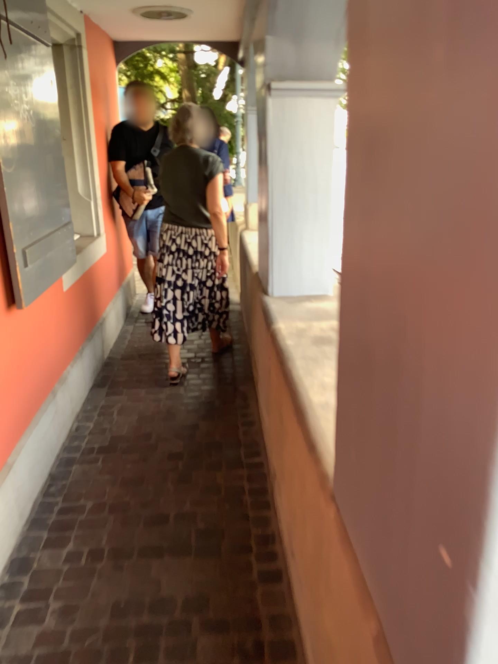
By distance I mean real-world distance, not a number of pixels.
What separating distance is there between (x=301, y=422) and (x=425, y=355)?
3.26ft

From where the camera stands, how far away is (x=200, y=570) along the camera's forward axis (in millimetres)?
1913

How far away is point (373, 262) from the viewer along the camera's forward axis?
796mm

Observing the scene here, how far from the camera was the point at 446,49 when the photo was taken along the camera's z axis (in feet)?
1.73

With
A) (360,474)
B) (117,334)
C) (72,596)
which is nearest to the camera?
(360,474)

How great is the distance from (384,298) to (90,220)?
2895mm

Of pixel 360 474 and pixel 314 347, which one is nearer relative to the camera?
pixel 360 474

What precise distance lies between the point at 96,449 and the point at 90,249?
1246mm

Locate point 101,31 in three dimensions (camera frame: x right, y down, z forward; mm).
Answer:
(-1056, -2113, 3936)

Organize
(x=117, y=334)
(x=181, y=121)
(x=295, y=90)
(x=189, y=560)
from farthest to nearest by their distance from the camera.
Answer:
(x=117, y=334) > (x=181, y=121) > (x=295, y=90) > (x=189, y=560)

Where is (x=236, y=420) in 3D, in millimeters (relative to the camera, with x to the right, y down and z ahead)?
(-64, 512, 2932)

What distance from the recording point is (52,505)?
2.25 m

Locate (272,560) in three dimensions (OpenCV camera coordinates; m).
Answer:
(0.09, 0.85, 1.98)

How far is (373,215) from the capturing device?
0.79 metres

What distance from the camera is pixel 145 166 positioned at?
420cm

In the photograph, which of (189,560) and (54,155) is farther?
(54,155)

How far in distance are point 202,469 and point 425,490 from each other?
1.98m

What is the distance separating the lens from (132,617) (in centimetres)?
173

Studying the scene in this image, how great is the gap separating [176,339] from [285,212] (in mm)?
1234

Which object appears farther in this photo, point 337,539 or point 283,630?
point 283,630

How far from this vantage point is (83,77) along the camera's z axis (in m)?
3.43

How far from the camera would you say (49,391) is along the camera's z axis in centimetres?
252

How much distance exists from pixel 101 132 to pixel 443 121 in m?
3.77
